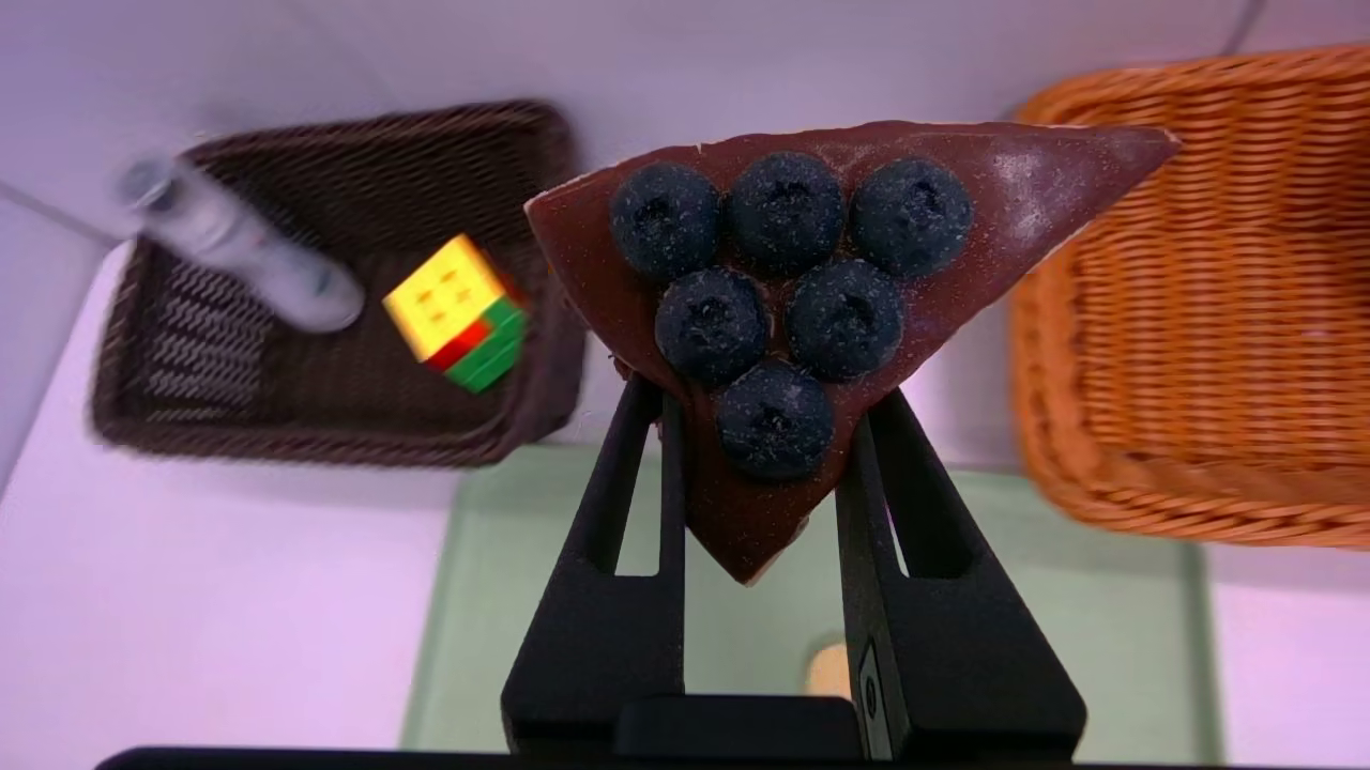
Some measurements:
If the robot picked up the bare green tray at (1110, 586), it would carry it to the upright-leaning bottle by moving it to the left in the frame.
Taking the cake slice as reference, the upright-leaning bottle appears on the left side in the photo.
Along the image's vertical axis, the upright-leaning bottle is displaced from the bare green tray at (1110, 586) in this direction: up.
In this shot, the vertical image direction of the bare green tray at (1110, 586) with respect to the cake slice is down.
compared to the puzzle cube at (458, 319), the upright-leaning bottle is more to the left in this shot.
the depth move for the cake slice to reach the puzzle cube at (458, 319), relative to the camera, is farther
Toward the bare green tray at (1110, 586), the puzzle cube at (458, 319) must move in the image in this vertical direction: down.
